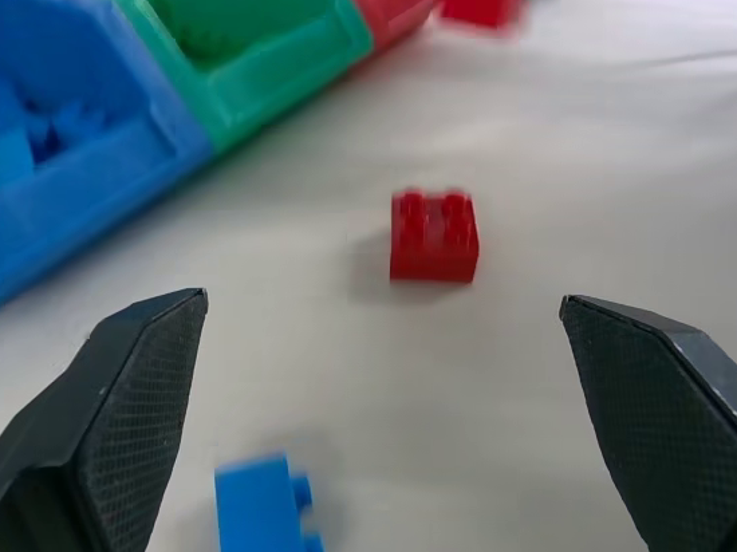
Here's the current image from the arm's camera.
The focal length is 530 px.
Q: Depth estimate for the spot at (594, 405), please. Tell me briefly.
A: The depth is 9.3 cm.
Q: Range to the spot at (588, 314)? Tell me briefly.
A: About 9.6 cm.
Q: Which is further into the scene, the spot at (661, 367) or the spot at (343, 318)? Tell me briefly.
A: Farther: the spot at (343, 318)
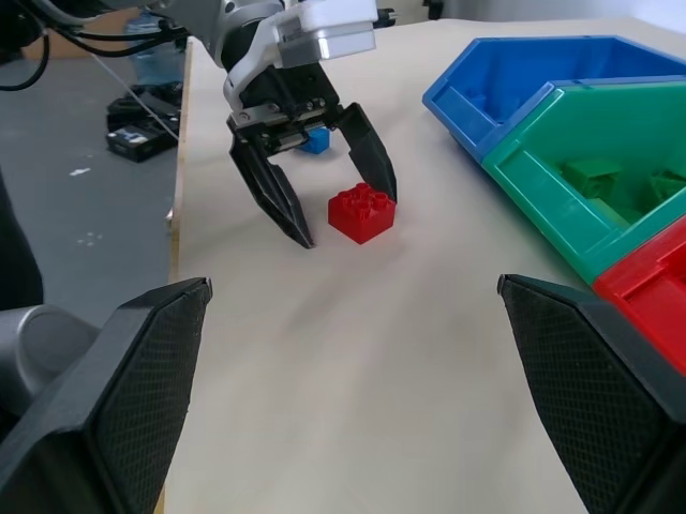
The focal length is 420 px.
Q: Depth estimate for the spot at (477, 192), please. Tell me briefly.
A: The depth is 30.9 cm.
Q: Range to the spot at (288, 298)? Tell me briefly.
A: About 23.2 cm.
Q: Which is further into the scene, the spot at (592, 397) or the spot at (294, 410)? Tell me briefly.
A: Farther: the spot at (294, 410)
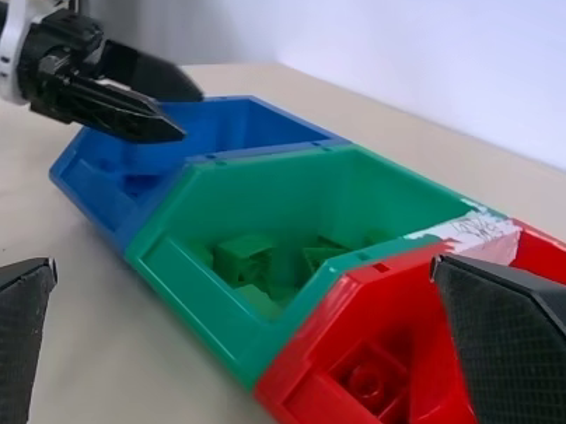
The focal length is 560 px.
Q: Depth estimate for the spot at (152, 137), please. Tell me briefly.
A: The depth is 32.5 cm.
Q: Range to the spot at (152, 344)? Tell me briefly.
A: About 28.8 cm.
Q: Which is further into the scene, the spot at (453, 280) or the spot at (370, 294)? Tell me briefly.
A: Farther: the spot at (370, 294)
